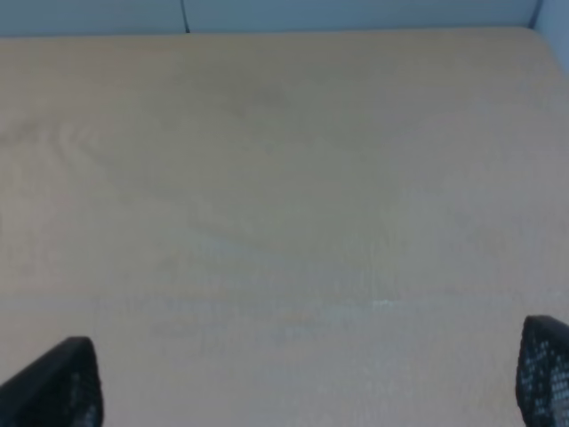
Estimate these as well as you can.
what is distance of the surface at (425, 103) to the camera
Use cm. roughly 62.0 centimeters
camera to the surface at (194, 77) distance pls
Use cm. roughly 64.7 centimeters
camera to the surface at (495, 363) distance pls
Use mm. roughly 405 millimeters
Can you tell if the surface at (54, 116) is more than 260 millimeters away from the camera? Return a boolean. true
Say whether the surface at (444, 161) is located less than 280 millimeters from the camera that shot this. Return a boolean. false
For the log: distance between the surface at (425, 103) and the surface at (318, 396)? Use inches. roughly 14.6 inches
